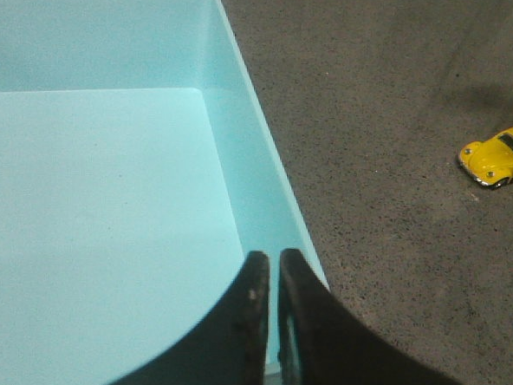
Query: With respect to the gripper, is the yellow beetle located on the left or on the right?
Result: right
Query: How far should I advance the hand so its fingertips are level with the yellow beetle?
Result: approx. 27.3 cm
